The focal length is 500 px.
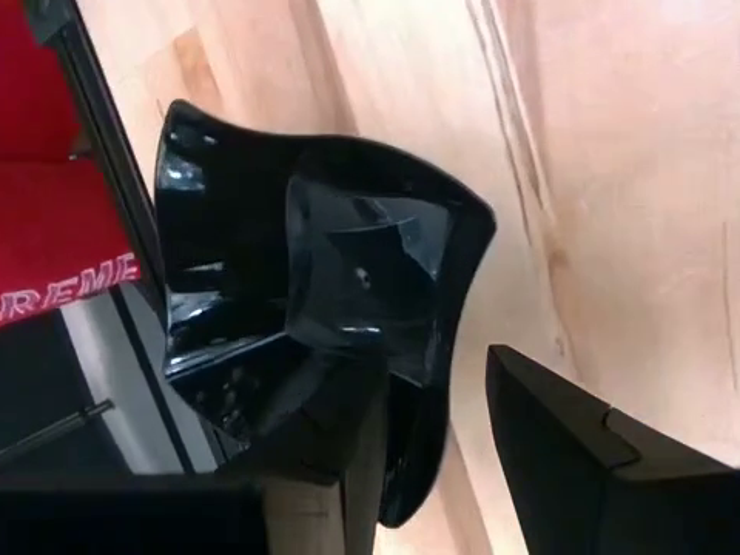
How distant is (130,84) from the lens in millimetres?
178

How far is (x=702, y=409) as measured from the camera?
107 mm

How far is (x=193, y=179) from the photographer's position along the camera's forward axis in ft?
0.45

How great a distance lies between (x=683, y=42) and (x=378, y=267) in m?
0.08

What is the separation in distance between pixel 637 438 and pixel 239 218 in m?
0.11

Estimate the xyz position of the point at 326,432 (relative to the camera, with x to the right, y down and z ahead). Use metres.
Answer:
(-0.006, 0.021, 0.067)

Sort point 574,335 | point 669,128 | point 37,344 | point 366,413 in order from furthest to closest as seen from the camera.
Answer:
point 37,344
point 574,335
point 669,128
point 366,413

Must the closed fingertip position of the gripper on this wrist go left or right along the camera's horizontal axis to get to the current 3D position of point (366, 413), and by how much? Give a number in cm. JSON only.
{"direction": "left", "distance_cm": 1.7}

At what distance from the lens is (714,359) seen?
0.10 meters

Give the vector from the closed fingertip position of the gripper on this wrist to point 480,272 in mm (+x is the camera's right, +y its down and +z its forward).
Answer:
(11, -20, 18)

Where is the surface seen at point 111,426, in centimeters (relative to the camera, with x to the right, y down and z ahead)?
(-98.3, 56.8, 195.6)

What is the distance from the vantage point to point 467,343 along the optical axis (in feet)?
0.44

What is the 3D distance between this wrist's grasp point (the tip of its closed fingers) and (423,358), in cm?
2.1

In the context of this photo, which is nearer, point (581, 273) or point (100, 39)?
point (581, 273)

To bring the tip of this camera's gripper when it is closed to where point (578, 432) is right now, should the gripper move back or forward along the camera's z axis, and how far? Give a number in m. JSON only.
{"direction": "back", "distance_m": 0.043}

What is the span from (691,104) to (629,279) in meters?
0.04

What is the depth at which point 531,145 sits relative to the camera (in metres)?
0.11

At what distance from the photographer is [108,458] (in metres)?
1.93

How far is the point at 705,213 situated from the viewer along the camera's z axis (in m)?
0.10

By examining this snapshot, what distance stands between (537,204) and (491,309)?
3.0 centimetres

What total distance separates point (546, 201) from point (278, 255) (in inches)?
2.88

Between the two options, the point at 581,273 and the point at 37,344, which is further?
the point at 37,344

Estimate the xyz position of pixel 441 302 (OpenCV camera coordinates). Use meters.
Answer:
(0.018, 0.006, 0.124)

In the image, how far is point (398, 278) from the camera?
0.13 meters

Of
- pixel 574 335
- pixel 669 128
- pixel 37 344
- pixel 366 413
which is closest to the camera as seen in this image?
pixel 366 413

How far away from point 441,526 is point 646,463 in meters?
0.12

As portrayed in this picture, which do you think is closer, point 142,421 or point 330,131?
point 330,131
